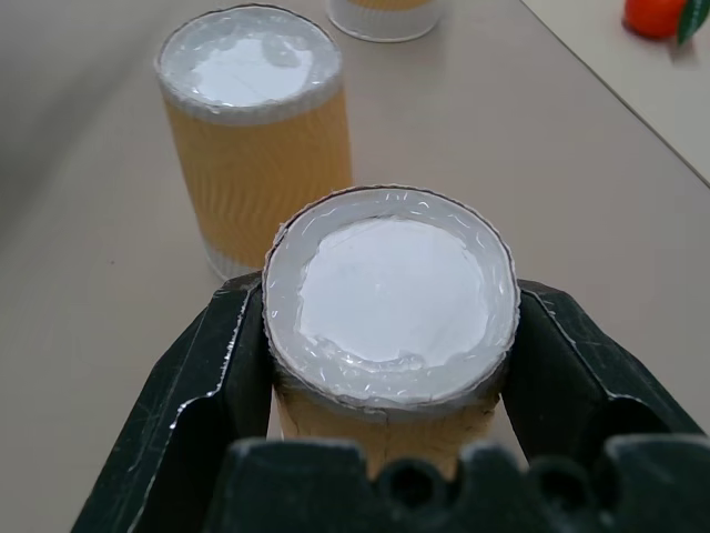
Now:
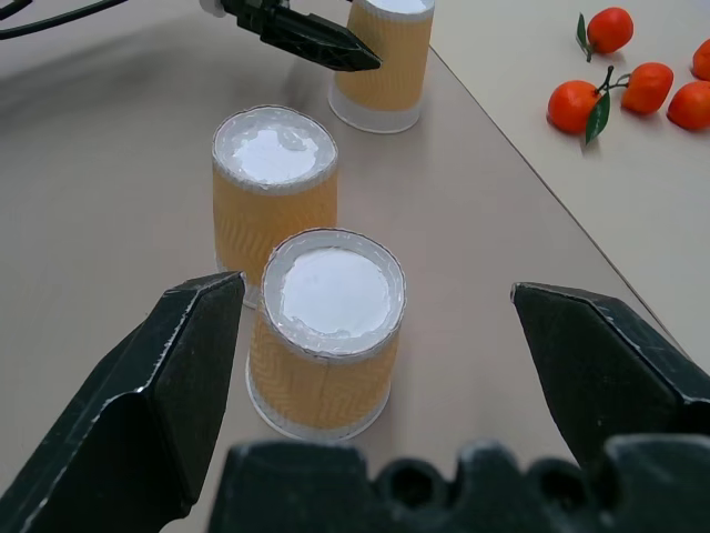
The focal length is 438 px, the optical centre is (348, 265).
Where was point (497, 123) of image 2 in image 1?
[556, 38]
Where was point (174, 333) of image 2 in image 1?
on the gripper
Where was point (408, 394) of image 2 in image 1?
hidden
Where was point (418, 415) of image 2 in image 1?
hidden
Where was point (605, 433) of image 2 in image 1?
on the gripper
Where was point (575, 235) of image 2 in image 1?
[667, 164]
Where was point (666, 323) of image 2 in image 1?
out of view
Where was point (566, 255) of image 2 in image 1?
[656, 190]
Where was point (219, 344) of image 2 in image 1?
on the gripper
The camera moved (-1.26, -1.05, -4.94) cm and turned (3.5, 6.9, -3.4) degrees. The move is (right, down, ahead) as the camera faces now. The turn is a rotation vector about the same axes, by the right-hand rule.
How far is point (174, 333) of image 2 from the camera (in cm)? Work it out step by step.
In image 1: it moves with the camera, so can't triangulate
Depth: about 6.6 cm
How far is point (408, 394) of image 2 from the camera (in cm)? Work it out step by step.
In image 1: hidden, so can't triangulate
Depth: about 23.0 cm
